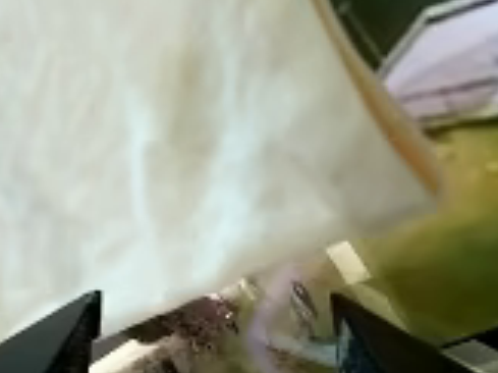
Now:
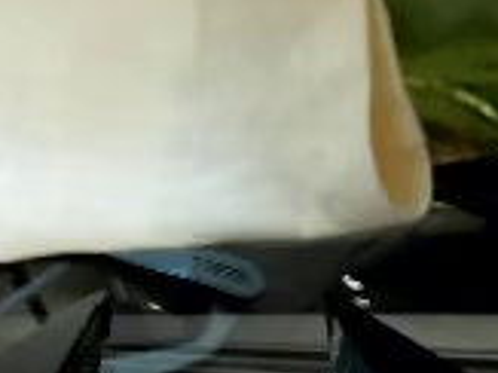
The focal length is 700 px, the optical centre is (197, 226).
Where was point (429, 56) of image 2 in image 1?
moved
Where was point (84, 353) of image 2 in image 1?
on the gripper
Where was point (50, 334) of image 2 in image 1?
on the gripper
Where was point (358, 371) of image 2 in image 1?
on the gripper
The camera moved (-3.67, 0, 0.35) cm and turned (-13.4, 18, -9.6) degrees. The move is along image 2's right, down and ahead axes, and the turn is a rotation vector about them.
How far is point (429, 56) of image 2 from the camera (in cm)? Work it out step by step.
Same point in image 1: it moved, so can't triangulate
Estimated depth ≈ 14.9 cm
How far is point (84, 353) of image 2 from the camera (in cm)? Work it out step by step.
Same point in image 1: it moves with the camera, so can't triangulate
Estimated depth ≈ 14.6 cm
